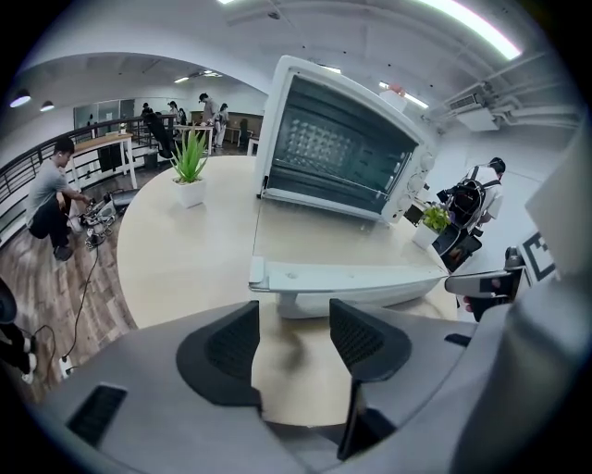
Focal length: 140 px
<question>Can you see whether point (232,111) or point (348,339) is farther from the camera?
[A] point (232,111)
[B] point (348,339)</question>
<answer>A</answer>
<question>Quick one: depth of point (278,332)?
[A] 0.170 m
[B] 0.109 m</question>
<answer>B</answer>
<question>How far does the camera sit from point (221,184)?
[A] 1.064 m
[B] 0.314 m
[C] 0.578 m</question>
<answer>B</answer>
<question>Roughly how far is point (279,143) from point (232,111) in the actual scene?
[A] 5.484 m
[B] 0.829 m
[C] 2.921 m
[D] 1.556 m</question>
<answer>A</answer>
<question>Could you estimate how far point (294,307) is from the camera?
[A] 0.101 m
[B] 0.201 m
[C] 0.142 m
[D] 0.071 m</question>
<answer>A</answer>
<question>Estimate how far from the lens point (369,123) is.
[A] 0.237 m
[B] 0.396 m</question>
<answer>A</answer>
